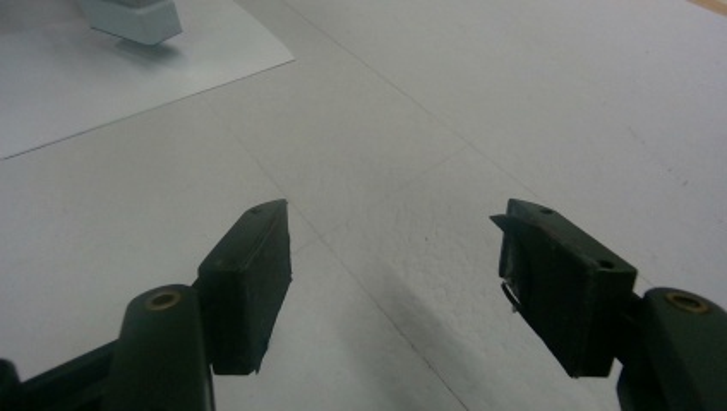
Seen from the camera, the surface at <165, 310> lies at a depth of 6.3cm.
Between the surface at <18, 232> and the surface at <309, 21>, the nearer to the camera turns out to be the surface at <18, 232>.
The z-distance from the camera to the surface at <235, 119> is 18.5cm.
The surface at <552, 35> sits 26.1cm from the camera.
